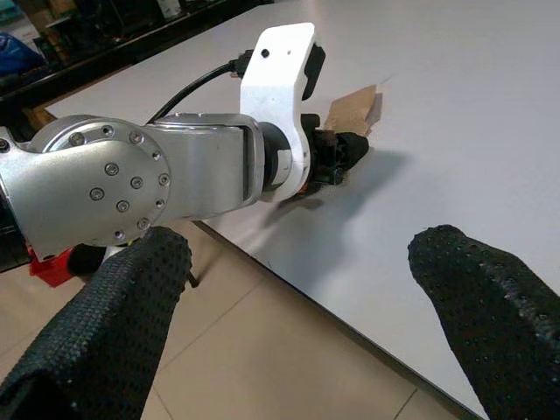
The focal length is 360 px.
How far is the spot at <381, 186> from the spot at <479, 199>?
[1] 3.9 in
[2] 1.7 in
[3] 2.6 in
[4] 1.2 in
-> [3]
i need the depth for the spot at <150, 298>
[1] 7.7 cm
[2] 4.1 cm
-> [1]
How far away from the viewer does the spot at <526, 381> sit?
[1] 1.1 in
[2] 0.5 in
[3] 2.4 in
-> [3]
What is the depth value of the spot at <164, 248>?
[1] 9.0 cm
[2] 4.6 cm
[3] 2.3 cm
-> [1]
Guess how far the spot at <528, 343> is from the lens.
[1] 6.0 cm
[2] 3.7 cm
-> [1]
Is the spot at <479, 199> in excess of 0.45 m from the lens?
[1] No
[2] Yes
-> [1]
